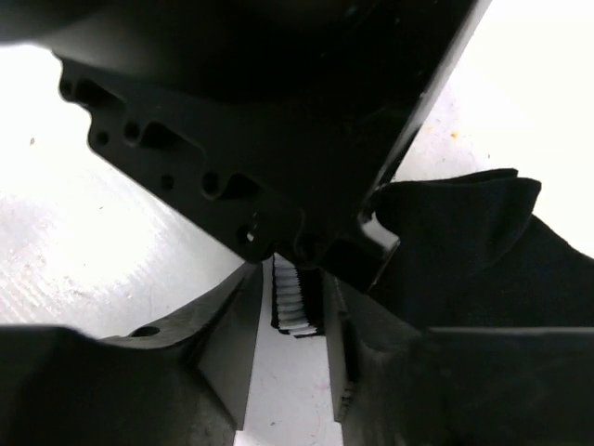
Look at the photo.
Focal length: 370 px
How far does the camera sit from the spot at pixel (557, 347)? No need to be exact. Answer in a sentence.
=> The spot at pixel (557, 347) sits 33 mm from the camera.
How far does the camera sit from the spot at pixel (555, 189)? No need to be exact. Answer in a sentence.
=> The spot at pixel (555, 189) sits 195 mm from the camera.
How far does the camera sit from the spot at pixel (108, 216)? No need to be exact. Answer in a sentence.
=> The spot at pixel (108, 216) sits 148 mm from the camera.
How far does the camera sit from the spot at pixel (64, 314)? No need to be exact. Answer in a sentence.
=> The spot at pixel (64, 314) sits 144 mm from the camera.
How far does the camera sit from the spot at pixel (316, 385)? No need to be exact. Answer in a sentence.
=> The spot at pixel (316, 385) sits 166 mm from the camera.
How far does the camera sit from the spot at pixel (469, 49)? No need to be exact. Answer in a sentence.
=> The spot at pixel (469, 49) sits 185 mm from the camera.
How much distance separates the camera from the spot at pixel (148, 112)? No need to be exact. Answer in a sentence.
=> The camera sees the spot at pixel (148, 112) at a depth of 64 mm.
